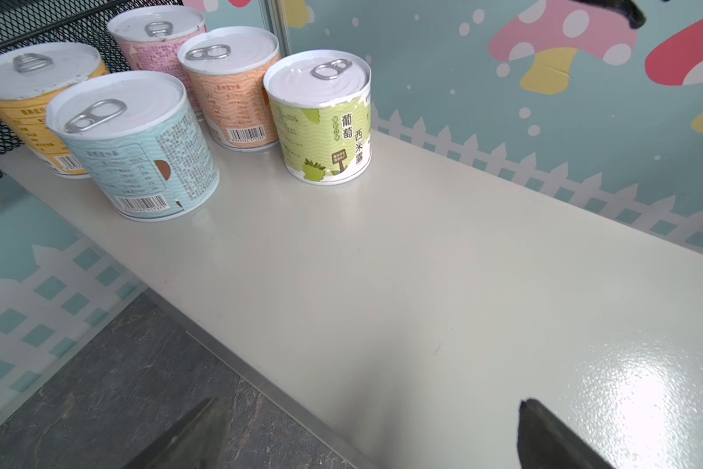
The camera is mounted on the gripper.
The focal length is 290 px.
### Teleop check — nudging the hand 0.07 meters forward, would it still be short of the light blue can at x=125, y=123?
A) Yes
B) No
A

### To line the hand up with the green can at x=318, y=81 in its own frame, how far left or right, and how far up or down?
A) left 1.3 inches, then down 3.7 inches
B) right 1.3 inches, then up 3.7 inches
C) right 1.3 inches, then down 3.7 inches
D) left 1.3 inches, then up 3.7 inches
D

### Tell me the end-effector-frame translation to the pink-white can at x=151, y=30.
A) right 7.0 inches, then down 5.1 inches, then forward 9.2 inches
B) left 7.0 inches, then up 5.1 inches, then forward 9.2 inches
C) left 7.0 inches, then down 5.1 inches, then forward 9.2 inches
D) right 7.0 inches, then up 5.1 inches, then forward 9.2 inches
B

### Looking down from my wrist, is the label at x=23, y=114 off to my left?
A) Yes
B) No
A

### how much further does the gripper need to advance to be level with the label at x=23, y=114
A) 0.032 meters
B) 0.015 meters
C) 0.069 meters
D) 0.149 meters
D

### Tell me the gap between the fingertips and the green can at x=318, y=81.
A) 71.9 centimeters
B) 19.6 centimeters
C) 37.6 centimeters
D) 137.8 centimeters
B

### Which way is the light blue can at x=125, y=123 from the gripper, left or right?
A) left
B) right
A

